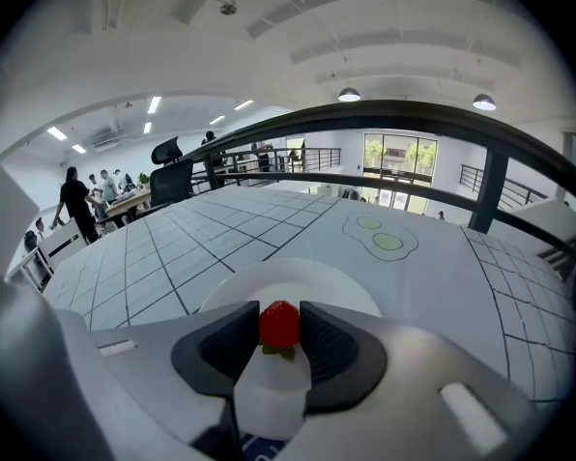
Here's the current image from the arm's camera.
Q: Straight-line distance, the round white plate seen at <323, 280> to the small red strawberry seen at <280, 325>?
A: 6.5 centimetres.
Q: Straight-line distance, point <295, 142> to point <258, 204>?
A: 499.4 centimetres.
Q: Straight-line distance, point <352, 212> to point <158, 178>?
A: 139.9 centimetres.
